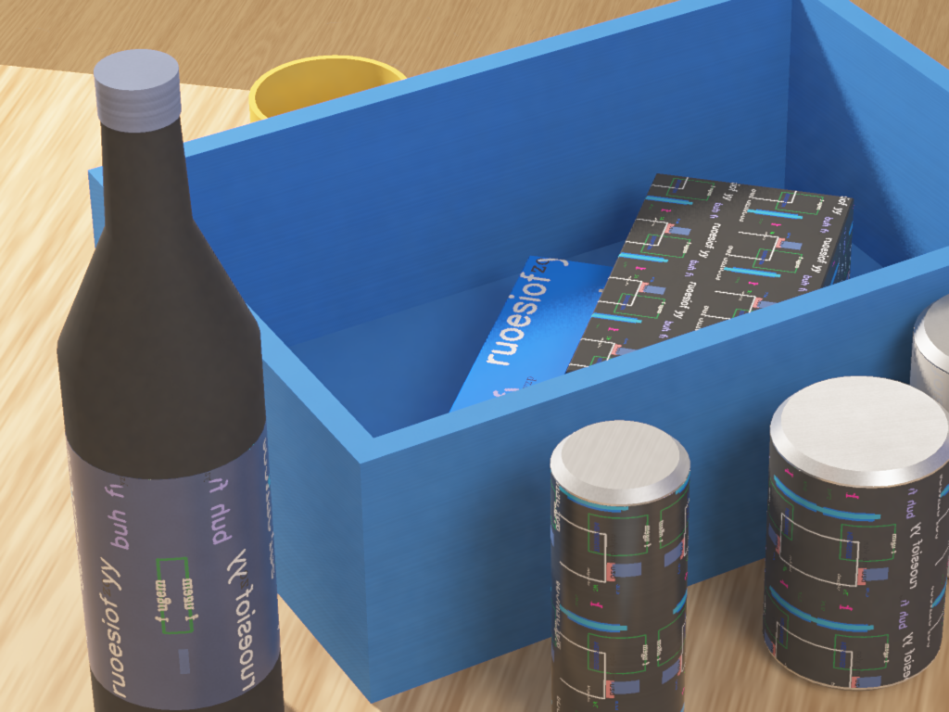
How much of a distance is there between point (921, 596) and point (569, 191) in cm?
35.2

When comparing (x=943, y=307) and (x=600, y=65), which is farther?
(x=600, y=65)

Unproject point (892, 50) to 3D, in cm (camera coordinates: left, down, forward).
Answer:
(-19.6, -14.3, 154.1)

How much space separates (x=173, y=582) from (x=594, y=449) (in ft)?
0.548

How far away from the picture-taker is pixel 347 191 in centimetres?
152.5

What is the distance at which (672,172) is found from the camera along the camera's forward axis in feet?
5.320

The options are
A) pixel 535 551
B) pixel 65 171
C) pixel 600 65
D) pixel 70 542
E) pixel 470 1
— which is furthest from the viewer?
pixel 470 1

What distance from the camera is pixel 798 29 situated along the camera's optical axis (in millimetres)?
1608

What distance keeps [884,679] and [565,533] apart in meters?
0.167

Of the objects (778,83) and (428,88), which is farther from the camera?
(778,83)

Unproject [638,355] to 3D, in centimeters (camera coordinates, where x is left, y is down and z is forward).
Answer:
(-6.6, 0.0, 133.2)

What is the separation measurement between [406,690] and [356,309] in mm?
270

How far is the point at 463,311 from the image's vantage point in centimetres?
157.7

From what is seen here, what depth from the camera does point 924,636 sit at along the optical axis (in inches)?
52.51

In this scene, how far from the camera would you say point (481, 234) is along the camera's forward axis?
5.180 ft

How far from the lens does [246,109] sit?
174.9 centimetres

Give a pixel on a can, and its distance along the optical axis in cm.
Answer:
[856, 533], 129.2 cm

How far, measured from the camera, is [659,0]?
3.570 metres
